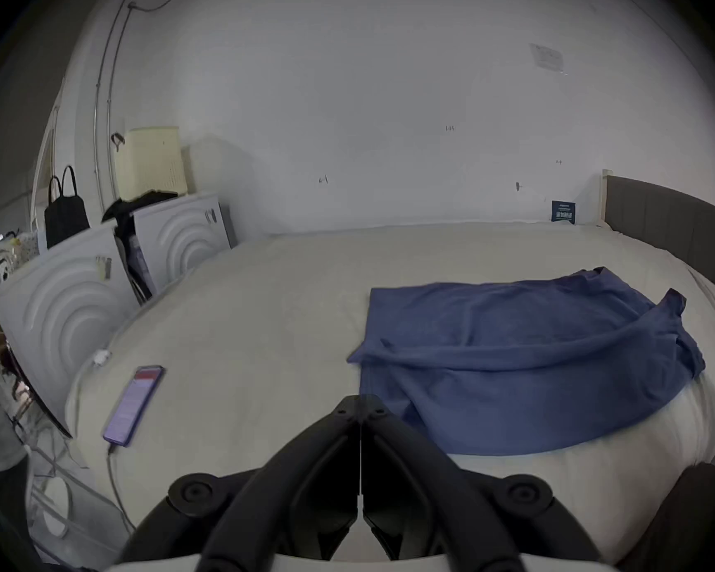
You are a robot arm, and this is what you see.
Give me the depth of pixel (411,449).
6.3 centimetres or so.
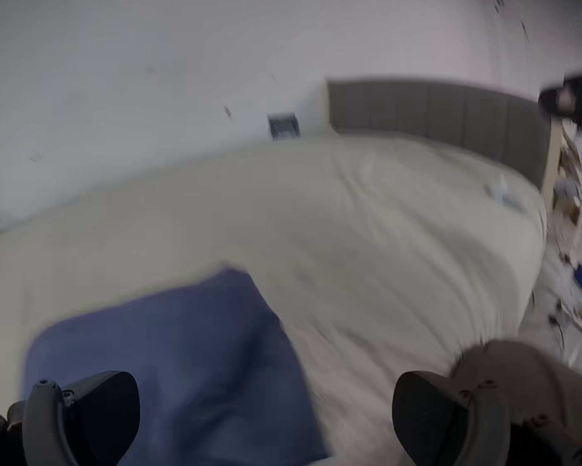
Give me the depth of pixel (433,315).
21.8 centimetres or so.
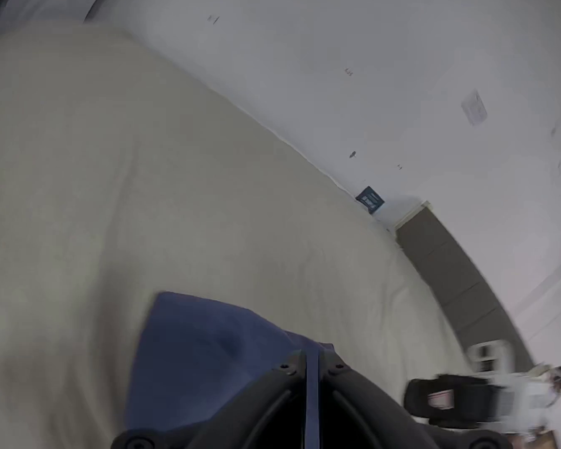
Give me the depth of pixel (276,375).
8.0 centimetres or so.
